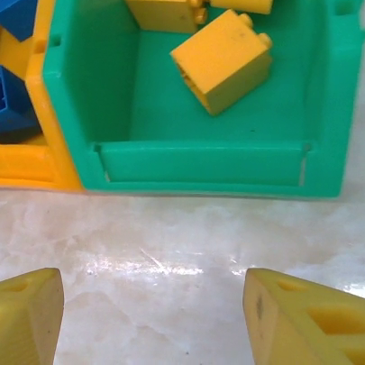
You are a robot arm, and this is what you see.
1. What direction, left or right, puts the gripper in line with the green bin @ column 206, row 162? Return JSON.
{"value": "right"}
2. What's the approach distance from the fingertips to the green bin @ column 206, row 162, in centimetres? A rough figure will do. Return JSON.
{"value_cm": 7}
